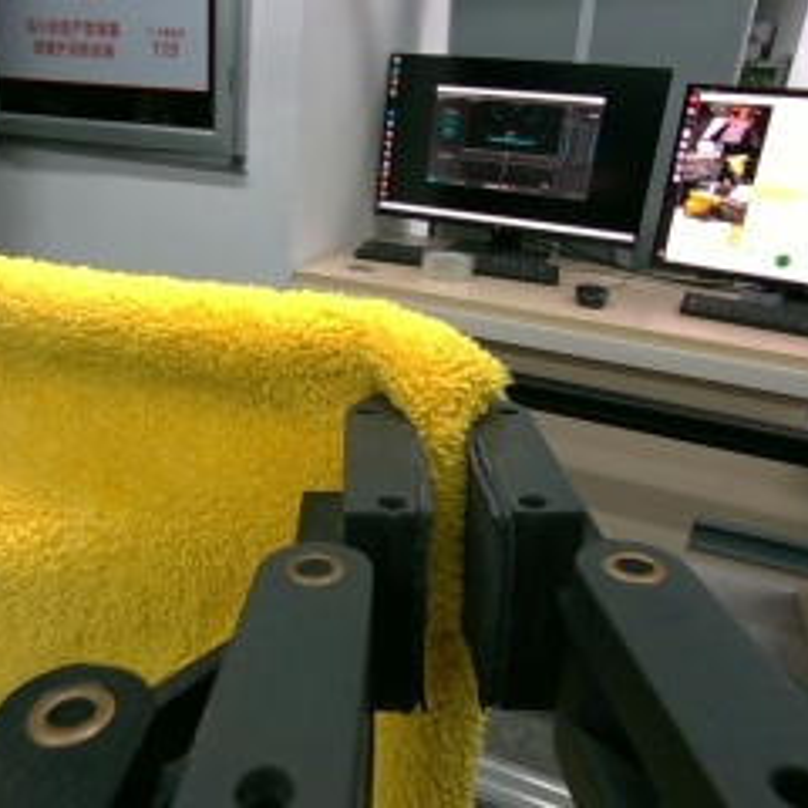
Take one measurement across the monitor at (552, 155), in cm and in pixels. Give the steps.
Actual size ≈ 59.7 cm
Edges: (381, 145), (650, 161)
Size in pixels = √((650 - 381)² + (161 - 145)²) = 269 px
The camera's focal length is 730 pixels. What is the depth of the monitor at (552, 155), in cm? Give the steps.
Depth = focal length · actual size / size in pixels = 730 · 59.7 / 269 = 162.0 cm
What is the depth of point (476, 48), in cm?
176.9
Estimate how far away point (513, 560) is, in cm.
7.4
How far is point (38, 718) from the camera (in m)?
0.053
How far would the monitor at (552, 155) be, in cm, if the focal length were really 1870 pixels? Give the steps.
Depth = focal length · actual size / size in pixels = 1870 · 59.7 / 269 = 415.0 cm
